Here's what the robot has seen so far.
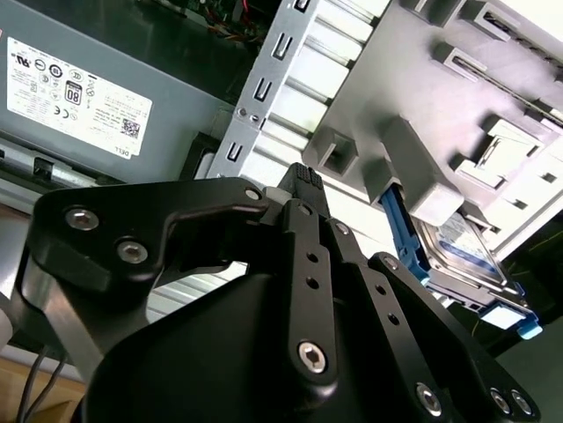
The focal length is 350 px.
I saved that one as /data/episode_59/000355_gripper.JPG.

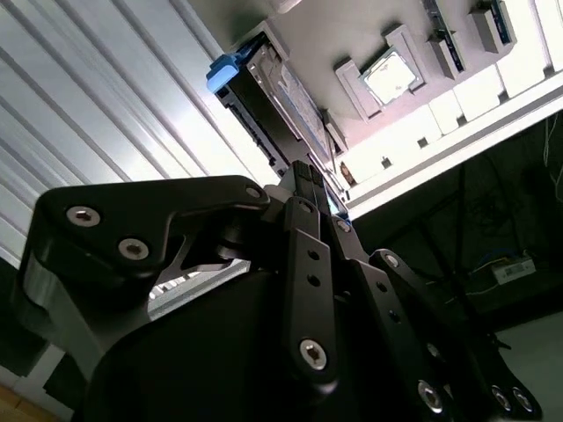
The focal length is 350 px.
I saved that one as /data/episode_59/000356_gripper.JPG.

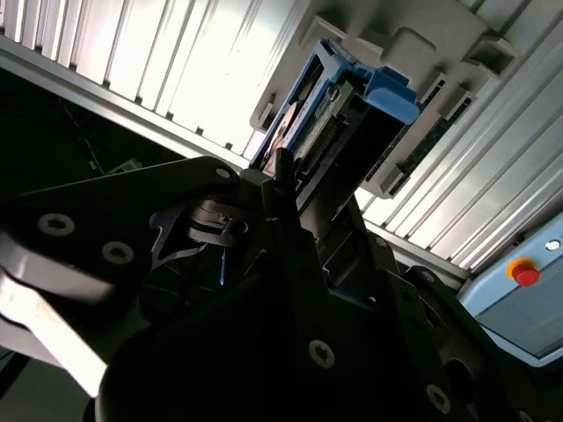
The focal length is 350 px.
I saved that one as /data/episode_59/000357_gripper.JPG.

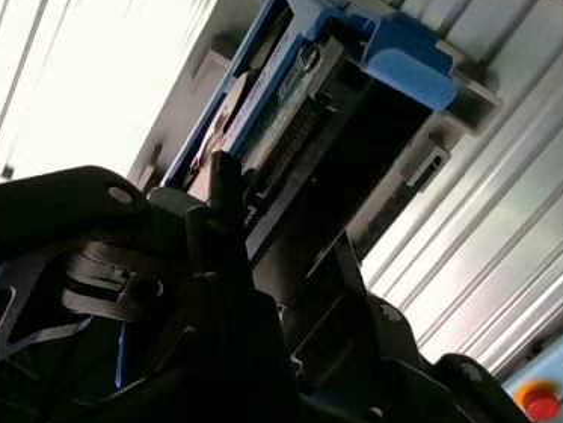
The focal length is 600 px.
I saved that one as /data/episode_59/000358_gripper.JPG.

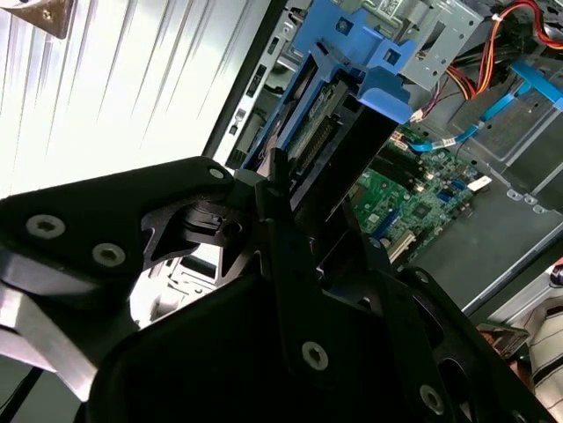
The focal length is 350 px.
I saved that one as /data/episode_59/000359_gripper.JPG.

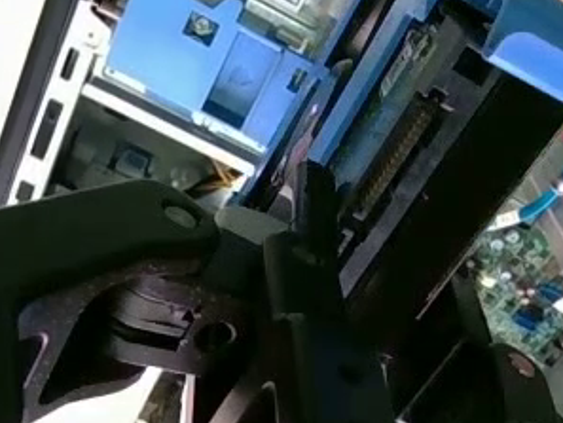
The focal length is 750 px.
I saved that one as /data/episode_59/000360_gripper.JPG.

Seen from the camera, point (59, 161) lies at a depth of 32 centimeters.
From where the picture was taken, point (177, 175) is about 48 centimeters away.
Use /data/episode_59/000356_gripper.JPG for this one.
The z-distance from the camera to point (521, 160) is 121 centimeters.
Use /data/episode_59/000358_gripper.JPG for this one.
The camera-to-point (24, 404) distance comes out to 166 centimeters.
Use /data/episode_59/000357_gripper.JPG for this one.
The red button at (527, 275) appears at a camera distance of 46 centimeters.
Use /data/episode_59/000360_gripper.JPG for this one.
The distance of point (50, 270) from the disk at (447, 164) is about 7 centimeters.
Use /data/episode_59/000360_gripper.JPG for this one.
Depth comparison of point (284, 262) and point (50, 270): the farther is point (284, 262).
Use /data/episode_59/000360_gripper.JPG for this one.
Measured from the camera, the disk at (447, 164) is 12 centimeters away.
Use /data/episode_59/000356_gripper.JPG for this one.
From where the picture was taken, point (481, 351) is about 9 centimeters away.
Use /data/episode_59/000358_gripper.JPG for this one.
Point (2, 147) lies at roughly 47 centimeters from the camera.
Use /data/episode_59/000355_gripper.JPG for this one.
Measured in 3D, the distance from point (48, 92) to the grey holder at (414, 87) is 29 centimeters.
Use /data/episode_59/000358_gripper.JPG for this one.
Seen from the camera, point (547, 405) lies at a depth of 54 centimeters.
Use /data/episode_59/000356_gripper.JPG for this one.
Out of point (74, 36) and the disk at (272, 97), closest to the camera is the disk at (272, 97).
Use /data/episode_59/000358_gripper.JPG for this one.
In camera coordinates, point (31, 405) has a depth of 166 centimeters.
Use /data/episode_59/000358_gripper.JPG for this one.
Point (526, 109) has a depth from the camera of 48 centimeters.
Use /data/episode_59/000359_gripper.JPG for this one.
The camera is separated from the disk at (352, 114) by 12 centimeters.
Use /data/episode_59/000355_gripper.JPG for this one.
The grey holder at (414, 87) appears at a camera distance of 33 centimeters.
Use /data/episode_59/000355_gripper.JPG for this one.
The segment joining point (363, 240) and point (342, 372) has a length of 38 centimeters.
